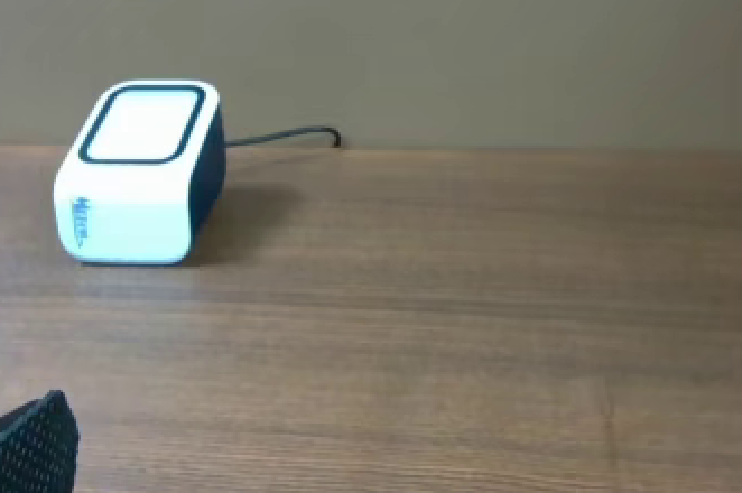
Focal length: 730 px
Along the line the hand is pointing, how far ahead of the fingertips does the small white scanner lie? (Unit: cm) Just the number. 35.1
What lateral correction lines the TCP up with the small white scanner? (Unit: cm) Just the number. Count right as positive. -18.5
